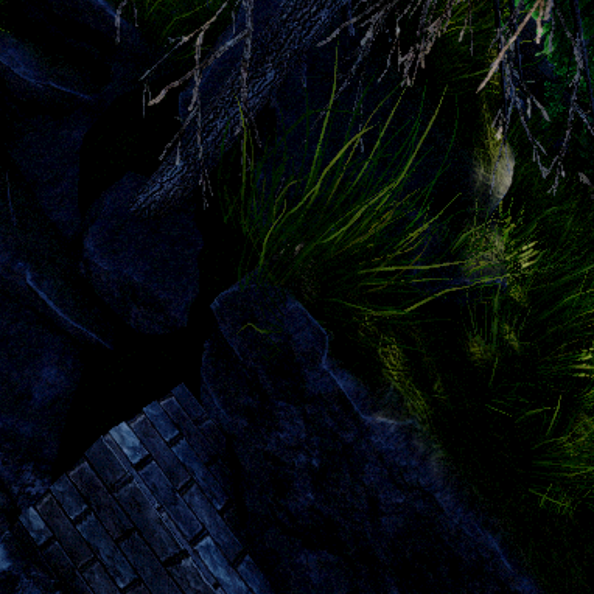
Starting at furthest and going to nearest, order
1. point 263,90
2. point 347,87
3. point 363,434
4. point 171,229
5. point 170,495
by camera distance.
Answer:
1. point 171,229
2. point 347,87
3. point 263,90
4. point 170,495
5. point 363,434

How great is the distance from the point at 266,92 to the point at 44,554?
8.26ft

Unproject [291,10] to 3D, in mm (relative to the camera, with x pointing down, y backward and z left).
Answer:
(-1287, -2141, 22)

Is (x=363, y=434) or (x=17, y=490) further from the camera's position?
(x=17, y=490)

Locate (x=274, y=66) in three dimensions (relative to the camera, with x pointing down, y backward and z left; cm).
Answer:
(-110, -229, 10)

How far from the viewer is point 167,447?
7.46 feet

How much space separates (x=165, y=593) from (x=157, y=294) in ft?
4.60

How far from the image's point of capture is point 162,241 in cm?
290

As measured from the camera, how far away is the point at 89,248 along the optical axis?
2.93 meters

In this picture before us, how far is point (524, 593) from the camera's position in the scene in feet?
6.25

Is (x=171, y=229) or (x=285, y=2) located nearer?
(x=285, y=2)

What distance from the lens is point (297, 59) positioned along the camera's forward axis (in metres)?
2.31

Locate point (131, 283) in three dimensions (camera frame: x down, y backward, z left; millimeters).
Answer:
(-87, -2843, 926)

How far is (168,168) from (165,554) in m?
1.88

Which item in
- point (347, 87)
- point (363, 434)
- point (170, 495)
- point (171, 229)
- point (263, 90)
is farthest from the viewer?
point (171, 229)

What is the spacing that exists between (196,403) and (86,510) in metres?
0.64

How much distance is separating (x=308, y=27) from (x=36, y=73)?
203 cm

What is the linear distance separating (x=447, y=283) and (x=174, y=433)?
1.62 m

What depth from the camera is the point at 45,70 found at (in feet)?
10.6

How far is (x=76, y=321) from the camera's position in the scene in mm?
2869

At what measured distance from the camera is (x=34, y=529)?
2.57 metres

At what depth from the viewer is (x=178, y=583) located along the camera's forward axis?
7.06ft

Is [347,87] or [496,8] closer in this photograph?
[496,8]
